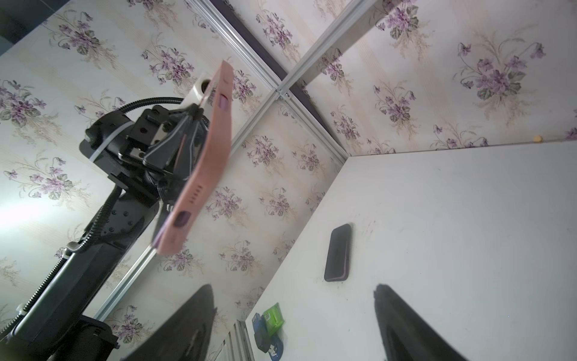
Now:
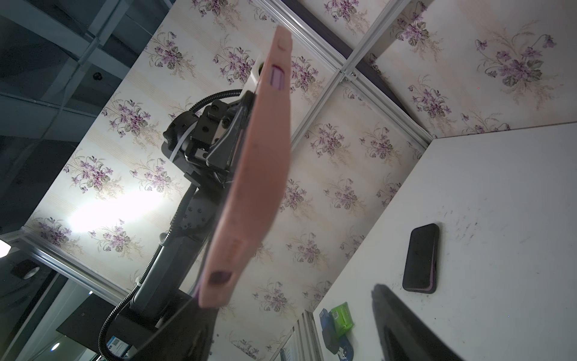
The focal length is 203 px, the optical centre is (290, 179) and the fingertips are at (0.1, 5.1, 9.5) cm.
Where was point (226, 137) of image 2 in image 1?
[168, 139]
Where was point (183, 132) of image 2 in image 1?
[110, 131]
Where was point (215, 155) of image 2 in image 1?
[155, 155]
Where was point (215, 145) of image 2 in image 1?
[155, 146]
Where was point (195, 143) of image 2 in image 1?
[131, 143]
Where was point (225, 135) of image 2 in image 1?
[168, 138]
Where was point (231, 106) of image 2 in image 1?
[173, 113]
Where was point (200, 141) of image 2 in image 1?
[137, 141]
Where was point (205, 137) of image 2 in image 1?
[143, 138]
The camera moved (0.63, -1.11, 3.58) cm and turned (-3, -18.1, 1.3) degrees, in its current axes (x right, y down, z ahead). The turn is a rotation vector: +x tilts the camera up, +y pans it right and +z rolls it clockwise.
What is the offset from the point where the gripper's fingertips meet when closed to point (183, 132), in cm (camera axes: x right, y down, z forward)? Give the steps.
Match in image 1: (110, 131)
Lens distortion: small
With the camera's turn undone = (110, 131) rotated by (3, 18.1, -1.3) degrees = (200, 132)
Parallax in x = 200 - 183 = 17 px
Pixels from centre = 200 - 290 = -90 px
Depth = (focal length * move right - pixels from centre * move ahead) / parallax = (203 * 0.63 - (-90) * 3.58) / 17 = (127.89 - (-322.2)) / 17 = 450.09 / 17 = 26.5 cm
Right of the camera: about -14.0 cm
Down from the camera: about -5.8 cm
From the fingertips = (right, down, depth) - fingertips = (-14.0, -5.8, 26.5) - (0.1, 5.1, 9.5) = (-14.1, -10.9, 17.0) cm
Between the fingers? no
